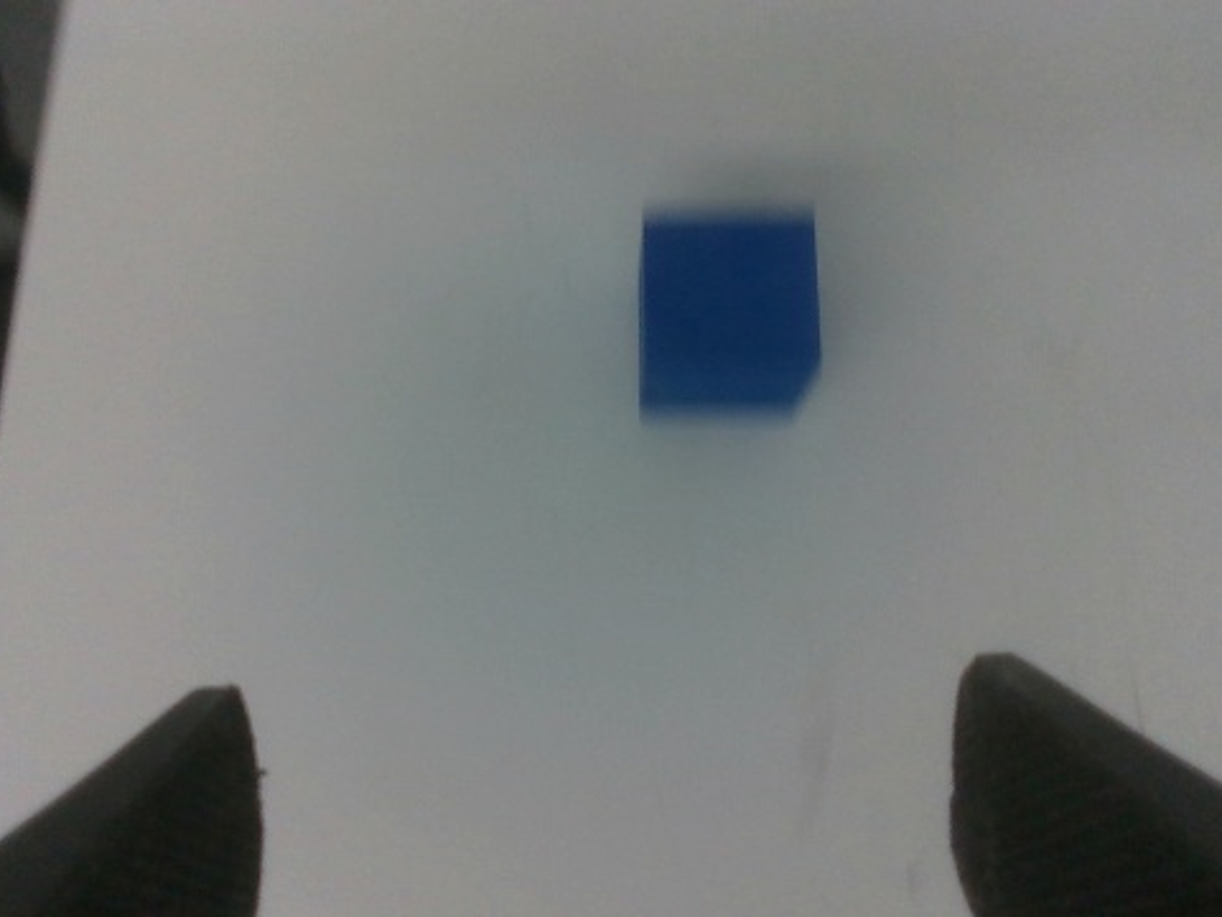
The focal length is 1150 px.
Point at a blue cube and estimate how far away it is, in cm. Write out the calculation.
Position in the image: (731, 312)
Edge pixels: (640, 314), (818, 314)
Apparent span = 818 - 640 = 178 px
True span ~ 4.7 cm
Depth = focal length * true span / apparent span = 1150 * 4.7 / 178 = 30.4 cm
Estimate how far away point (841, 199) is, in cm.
36.5
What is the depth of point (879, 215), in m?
0.36
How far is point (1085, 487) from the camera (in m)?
0.34
